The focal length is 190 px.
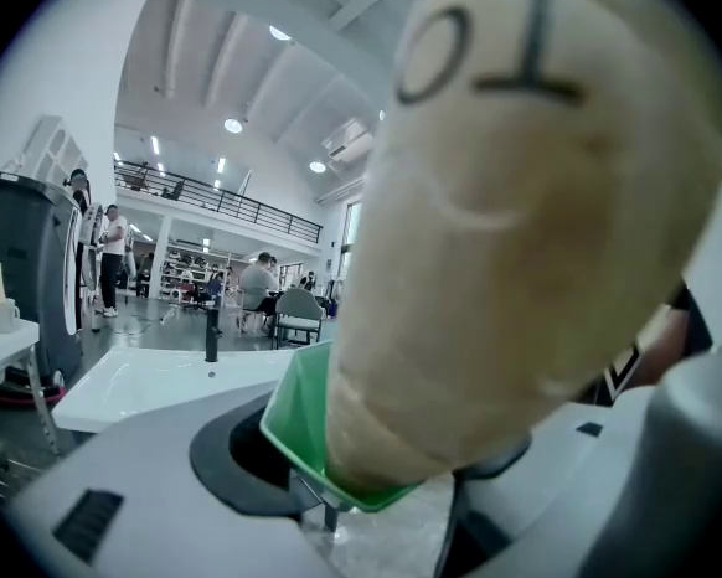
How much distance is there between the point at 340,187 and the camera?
18.378ft

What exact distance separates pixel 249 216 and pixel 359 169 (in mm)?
3608

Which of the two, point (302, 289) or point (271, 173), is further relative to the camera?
point (271, 173)

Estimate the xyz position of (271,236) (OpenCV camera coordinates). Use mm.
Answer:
(-2762, -1610, 5325)

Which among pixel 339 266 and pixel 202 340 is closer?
pixel 202 340

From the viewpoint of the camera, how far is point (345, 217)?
612.9 centimetres

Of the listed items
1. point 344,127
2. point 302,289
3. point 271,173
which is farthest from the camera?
point 271,173

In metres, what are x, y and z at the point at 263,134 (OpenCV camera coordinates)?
(-2.891, -4.513, 4.191)

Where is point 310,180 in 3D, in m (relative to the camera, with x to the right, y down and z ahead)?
(-1.745, -3.728, 5.793)

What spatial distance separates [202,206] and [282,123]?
3.145 metres

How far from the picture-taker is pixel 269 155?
4622mm

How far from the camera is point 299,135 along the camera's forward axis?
425.4 cm

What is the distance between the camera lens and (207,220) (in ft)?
13.366

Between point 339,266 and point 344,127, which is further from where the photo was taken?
point 339,266

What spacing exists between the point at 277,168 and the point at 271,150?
1.866 feet

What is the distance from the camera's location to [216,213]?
4.190 m

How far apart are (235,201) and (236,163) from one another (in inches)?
44.44

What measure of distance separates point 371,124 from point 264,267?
4228 millimetres

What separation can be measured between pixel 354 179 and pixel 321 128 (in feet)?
5.820

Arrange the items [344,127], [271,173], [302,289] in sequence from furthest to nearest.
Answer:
[271,173]
[344,127]
[302,289]

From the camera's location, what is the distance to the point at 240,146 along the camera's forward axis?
398.8cm

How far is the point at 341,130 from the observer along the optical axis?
3911 millimetres

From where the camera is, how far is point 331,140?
420.2 cm
